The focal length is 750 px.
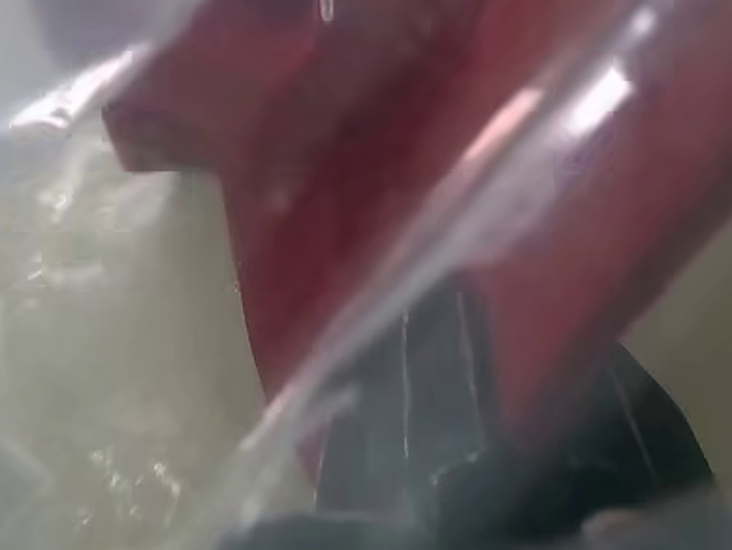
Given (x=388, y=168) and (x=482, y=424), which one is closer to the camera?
(x=482, y=424)

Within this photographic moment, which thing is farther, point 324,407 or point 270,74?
point 270,74

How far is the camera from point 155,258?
13.0 cm

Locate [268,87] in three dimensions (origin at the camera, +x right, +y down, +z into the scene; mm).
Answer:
(-19, -37, 146)

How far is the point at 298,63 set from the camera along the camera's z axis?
14.6cm

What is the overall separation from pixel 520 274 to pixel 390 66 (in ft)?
0.175

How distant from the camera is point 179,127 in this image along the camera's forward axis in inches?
6.04

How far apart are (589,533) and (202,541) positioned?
0.045 m

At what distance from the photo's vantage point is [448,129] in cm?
10.7

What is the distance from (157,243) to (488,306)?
7.2 cm

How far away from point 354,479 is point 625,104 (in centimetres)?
7.1

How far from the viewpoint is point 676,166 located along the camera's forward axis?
94 millimetres

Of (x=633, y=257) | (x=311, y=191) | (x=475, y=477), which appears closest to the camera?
(x=475, y=477)

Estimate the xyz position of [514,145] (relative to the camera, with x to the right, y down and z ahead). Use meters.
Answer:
(0.021, -0.018, 0.102)

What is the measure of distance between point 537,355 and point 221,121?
9.3cm

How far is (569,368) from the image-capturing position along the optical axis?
0.078 meters

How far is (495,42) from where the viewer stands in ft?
0.390

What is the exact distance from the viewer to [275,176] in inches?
5.14

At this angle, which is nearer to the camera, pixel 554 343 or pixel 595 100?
pixel 554 343

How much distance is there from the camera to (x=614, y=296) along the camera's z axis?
87 mm

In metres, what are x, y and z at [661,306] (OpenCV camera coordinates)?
(0.039, 0.004, 0.095)

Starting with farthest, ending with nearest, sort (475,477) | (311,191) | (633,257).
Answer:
(311,191)
(633,257)
(475,477)

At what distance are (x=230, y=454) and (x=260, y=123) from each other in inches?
2.84
